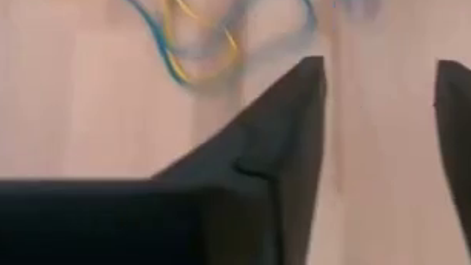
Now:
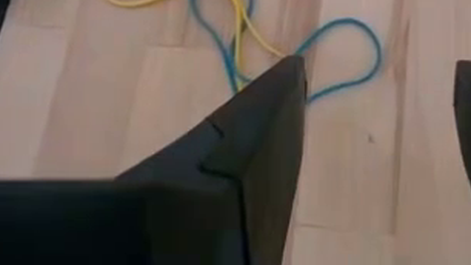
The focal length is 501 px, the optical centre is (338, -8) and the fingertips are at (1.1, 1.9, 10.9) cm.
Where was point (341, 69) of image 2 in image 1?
[274, 33]
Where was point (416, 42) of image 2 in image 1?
out of view
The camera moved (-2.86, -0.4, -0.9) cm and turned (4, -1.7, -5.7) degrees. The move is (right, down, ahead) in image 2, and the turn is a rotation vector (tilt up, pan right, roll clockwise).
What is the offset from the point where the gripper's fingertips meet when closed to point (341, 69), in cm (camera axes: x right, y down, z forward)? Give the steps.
Same point in image 1: (274, 33)
Lens distortion: small
With the camera's turn undone = (274, 33) rotated by (-4, 1.7, 5.7) degrees = (283, 62)
Shift in x = 283 - 341 = -58 px
Pixels from centre = 283 - 338 = -55 px
Depth = (focal length * move right - pixels from centre * move ahead) / shift = (501 * (-2.86) - (-55) * (-0.9)) / (-58) = (-1432.86 - 49.5) / (-58) = -1482.36 / (-58) = 25.6 cm
Right of the camera = (x - centre x) * depth / focal length = (341 - 338) * 25.6 / 501 = 0.2 cm
Down from the camera = (y - centre y) * depth / focal length = (69 - (-8)) * 25.6 / 501 = 3.9 cm
Offset = (right, down, depth) - fingertips = (0.2, 3.9, 25.6) - (1.1, 1.9, 10.9) = (-0.9, 2.0, 14.7) cm
Would the fingertips close on that exact spot? no
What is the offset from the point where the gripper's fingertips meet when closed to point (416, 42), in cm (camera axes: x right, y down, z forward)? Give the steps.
Same point in image 1: out of view, so can't triangulate
Depth by eye ~ 25.6 cm
Right of the camera = (x - centre x) * depth / focal length = (416 - 338) * 25.6 / 501 = 4.0 cm
Down from the camera = (y - centre y) * depth / focal length = (42 - (-8)) * 25.6 / 501 = 2.6 cm
Offset = (right, down, depth) - fingertips = (4.0, 2.6, 25.6) - (1.1, 1.9, 10.9) = (2.9, 0.7, 14.7) cm
Would the fingertips close on that exact spot? no
